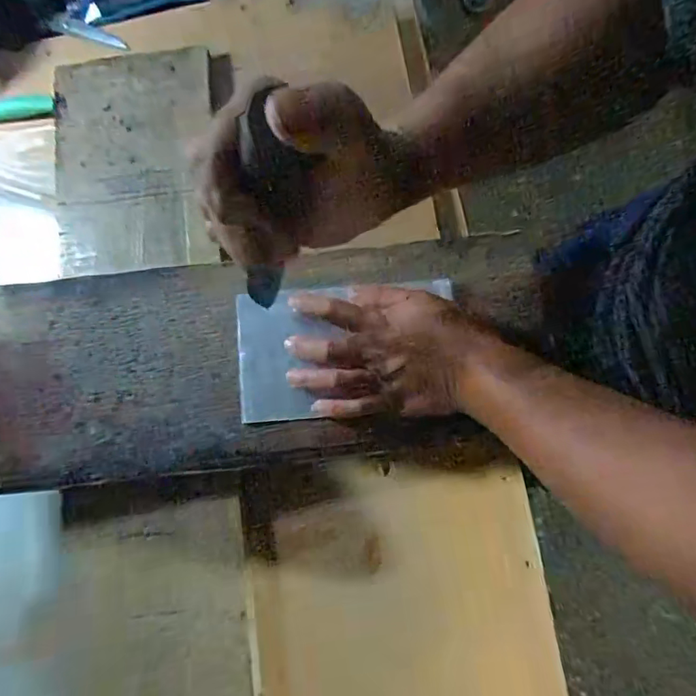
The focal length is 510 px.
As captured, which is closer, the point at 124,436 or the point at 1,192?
the point at 124,436

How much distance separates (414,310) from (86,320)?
0.916 feet

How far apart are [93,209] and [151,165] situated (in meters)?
0.072

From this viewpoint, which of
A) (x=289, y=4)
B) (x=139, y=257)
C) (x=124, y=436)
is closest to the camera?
(x=124, y=436)

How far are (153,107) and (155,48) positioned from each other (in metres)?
0.071

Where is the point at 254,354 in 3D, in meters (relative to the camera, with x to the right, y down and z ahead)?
(-0.080, 0.005, 0.428)

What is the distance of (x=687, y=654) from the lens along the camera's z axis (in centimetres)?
26.7

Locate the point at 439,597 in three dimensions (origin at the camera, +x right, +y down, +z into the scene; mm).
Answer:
(78, 217, 451)

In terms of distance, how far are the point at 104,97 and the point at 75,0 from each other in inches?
5.35

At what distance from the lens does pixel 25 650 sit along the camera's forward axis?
0.429 meters

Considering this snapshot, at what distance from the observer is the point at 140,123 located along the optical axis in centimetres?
49.6

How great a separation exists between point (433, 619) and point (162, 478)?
0.856ft

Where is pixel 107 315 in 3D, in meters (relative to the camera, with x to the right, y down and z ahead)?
(-0.208, -0.028, 0.429)

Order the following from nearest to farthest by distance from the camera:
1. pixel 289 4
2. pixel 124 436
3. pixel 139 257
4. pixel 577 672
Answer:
pixel 577 672 < pixel 124 436 < pixel 139 257 < pixel 289 4

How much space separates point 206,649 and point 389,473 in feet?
0.691

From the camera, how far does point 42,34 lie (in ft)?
1.733

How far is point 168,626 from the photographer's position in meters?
0.422

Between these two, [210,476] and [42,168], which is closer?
[210,476]

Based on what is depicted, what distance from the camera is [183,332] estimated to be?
1.417ft

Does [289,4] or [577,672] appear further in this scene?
[289,4]

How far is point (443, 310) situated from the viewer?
40.9 centimetres

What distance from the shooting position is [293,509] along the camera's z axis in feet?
1.460

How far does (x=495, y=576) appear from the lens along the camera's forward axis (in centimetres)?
45.2
